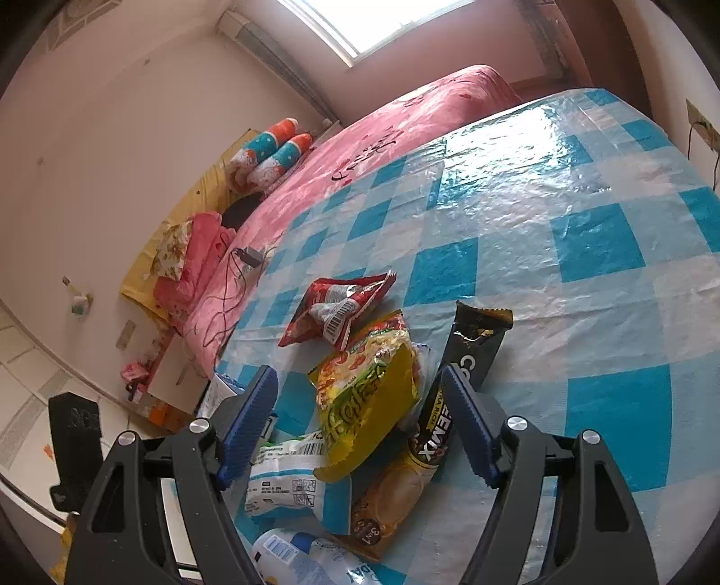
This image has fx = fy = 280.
closer to viewer the spot at pixel (328, 66) vs the spot at pixel (230, 362): The spot at pixel (230, 362)
the spot at pixel (401, 510) distance from lens: 0.3 ft
camera depth of the spot at pixel (168, 185): 5.9 ft
the spot at pixel (303, 67) distance from viewpoint: 7.0 ft
camera-to-spot at pixel (402, 92) distance: 6.7 ft
camera depth of the spot at pixel (268, 123): 7.6 ft
estimated 3D distance, the spot at pixel (328, 66) to the spot at pixel (230, 362): 9.7 ft
